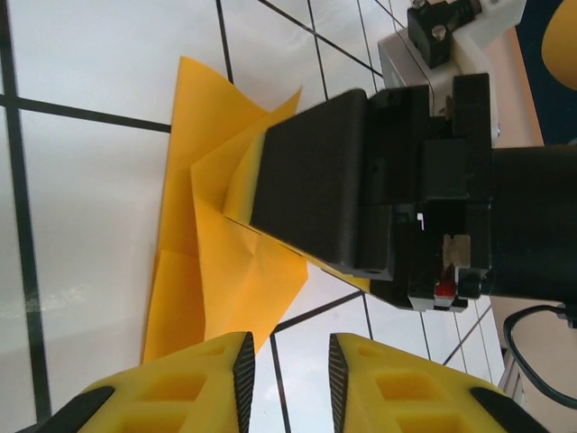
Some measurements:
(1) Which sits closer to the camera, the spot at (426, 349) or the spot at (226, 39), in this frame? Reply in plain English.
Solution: When the spot at (426, 349) and the spot at (226, 39) are compared by distance to the camera, the closer is the spot at (226, 39).
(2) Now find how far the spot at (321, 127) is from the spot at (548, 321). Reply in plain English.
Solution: The distance of the spot at (548, 321) from the spot at (321, 127) is about 66.4 centimeters.
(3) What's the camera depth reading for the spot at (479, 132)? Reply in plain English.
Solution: The camera sees the spot at (479, 132) at a depth of 10.0 centimeters.
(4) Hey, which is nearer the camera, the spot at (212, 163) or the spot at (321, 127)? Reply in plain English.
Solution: Between the spot at (212, 163) and the spot at (321, 127), the one more in the foreground is the spot at (321, 127).
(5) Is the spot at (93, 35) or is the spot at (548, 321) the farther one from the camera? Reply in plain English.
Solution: From the camera's viewpoint, the farther of the spot at (93, 35) and the spot at (548, 321) is the spot at (548, 321).
